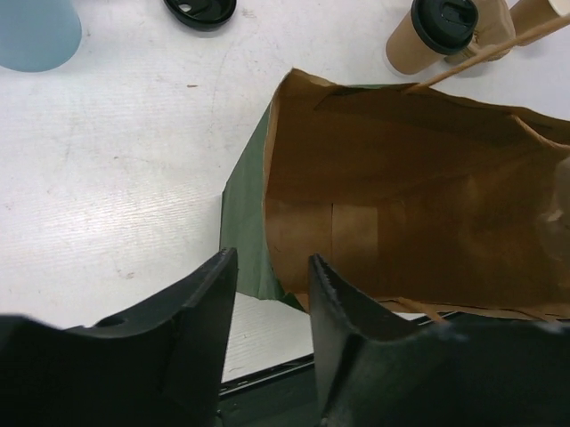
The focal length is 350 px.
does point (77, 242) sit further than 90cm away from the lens No.
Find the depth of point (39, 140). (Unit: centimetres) 36.4cm.
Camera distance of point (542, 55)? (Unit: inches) 24.0in.
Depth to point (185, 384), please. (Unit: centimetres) 7.7cm.
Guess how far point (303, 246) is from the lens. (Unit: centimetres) 41.8cm.
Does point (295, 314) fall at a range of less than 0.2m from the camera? No.
